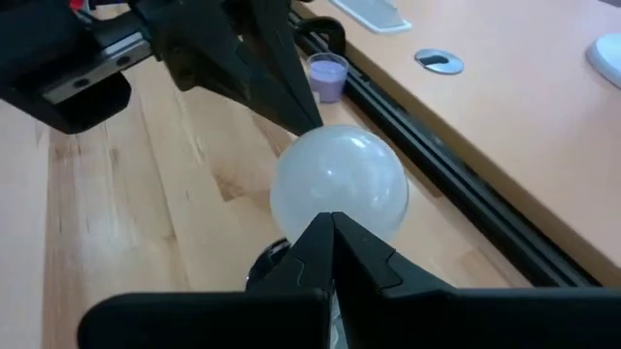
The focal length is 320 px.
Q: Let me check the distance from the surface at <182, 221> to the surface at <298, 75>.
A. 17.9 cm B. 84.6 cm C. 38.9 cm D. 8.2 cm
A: A
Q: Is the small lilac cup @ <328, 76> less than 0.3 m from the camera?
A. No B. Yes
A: A
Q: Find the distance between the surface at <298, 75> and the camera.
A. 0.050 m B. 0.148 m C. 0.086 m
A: B
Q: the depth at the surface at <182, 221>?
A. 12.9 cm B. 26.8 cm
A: B
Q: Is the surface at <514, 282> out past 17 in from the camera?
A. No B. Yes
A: A
